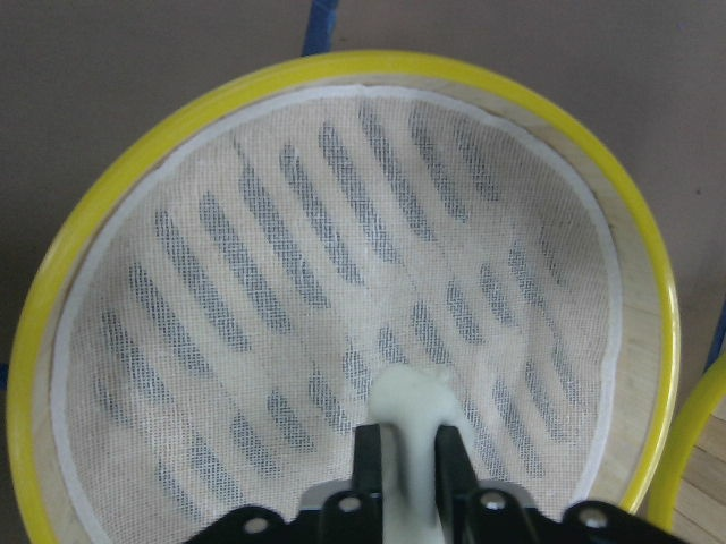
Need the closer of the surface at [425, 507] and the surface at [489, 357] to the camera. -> The surface at [425, 507] is closest.
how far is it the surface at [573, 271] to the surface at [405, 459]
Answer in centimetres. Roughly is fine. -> roughly 11 centimeters
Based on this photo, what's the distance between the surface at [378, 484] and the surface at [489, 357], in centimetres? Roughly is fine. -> Roughly 10 centimeters.
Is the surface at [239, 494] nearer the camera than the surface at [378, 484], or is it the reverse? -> Going with the surface at [378, 484].
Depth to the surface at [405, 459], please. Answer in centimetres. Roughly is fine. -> Close to 14 centimeters.
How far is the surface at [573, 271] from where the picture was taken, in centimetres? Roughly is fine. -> Close to 21 centimeters.
